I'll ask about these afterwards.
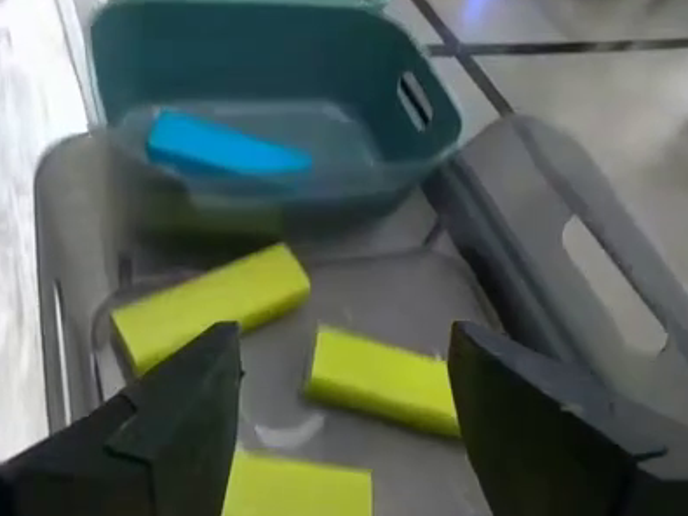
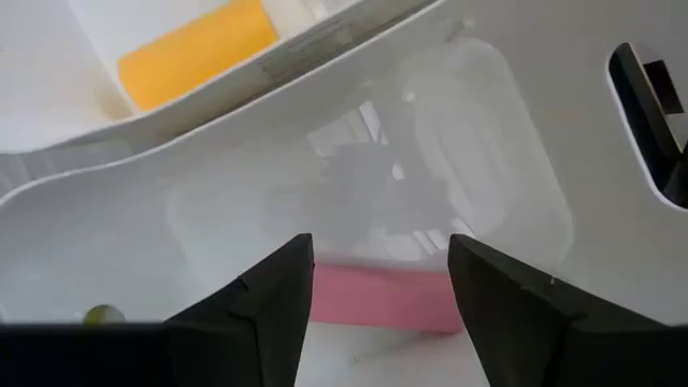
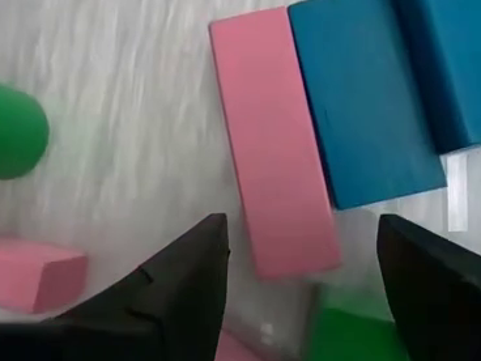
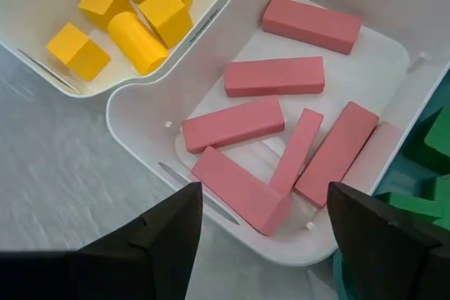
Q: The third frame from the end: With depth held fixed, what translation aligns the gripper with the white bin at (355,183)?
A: 5 mm to the left, then 1 mm up
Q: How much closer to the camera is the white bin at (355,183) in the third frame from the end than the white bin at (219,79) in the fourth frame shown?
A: 59 mm
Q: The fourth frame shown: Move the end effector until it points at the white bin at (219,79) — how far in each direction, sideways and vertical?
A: 25 mm to the left, then 32 mm up
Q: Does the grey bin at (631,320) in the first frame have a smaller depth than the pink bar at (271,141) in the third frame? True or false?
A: False
